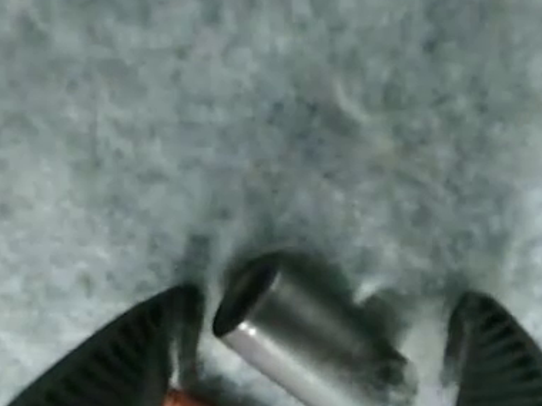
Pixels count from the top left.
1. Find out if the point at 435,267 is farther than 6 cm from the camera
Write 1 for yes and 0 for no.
1
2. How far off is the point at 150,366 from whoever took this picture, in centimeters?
~10.0 cm.
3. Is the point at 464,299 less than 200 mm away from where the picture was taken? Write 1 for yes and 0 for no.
1
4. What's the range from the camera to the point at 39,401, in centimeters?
~8.9 cm.
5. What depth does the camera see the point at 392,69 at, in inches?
~3.9 in.
